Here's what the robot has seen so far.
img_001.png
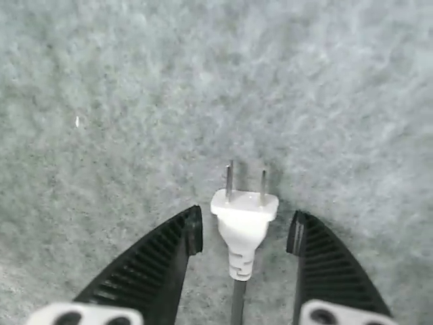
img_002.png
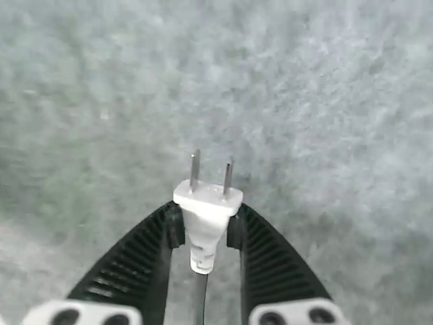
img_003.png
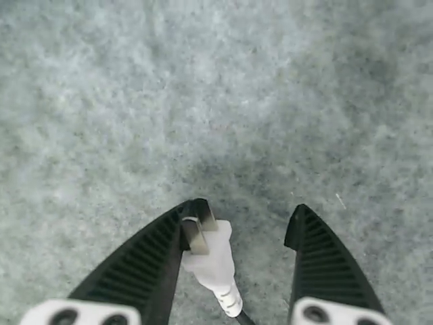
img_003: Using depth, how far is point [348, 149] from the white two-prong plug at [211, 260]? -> 7.1 cm.
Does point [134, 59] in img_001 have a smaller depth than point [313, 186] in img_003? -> Yes.
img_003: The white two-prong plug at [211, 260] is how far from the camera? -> 11.2 cm.
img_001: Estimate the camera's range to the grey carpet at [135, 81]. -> 10.9 cm.
